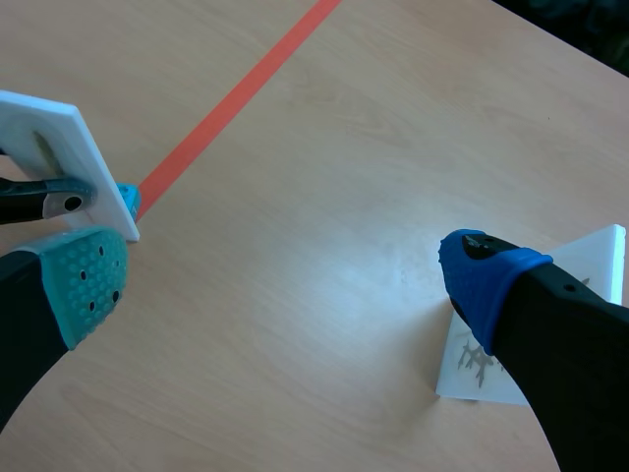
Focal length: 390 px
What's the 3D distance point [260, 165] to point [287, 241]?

around 0.077 m

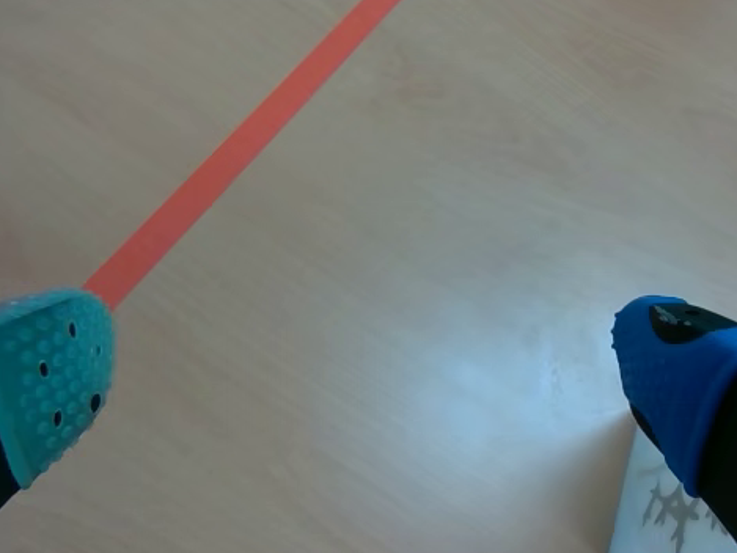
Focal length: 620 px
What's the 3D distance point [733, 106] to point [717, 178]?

around 0.075 m

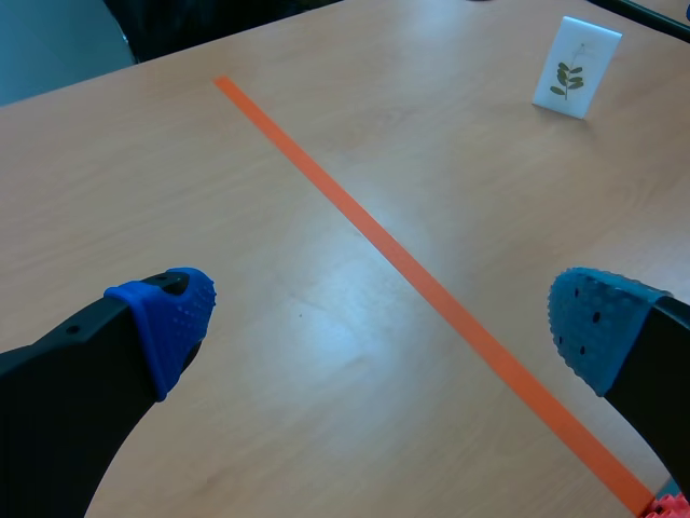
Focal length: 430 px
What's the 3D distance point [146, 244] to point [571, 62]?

around 0.472 m

